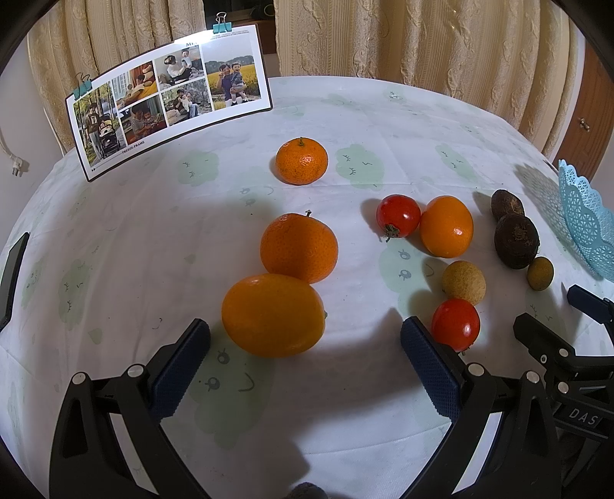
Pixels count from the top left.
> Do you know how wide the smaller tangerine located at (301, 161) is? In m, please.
0.040 m or so.
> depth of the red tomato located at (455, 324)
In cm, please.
The camera is 9.1 cm from the red tomato located at (455, 324).
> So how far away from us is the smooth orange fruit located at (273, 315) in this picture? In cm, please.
Roughly 8.7 cm.
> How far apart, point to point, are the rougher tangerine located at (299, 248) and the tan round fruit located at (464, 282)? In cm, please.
Approximately 9.0 cm.
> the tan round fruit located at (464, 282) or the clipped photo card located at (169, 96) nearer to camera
Looks like the tan round fruit.
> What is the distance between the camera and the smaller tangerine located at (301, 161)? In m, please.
Approximately 0.161 m.
